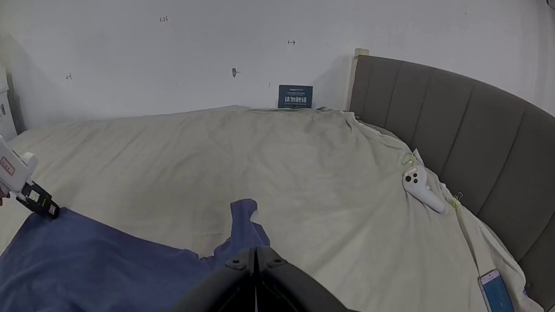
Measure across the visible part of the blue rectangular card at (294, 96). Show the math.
Actual size ~ 17.6 cm
Endpoints: (278, 96), (312, 96)
Size in the image = 312 - 278 = 34 px
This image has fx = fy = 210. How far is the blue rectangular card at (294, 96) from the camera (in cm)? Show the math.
Distance = focal length * actual size / size in the image = 210 * 17.6 / 34 = 108.7 cm
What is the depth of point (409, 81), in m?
0.529
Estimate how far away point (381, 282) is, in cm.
23.5
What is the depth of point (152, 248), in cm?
28.0
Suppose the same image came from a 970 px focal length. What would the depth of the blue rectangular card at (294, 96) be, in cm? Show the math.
Distance = focal length * actual size / size in the image = 970 * 17.6 / 34 = 502.1 cm
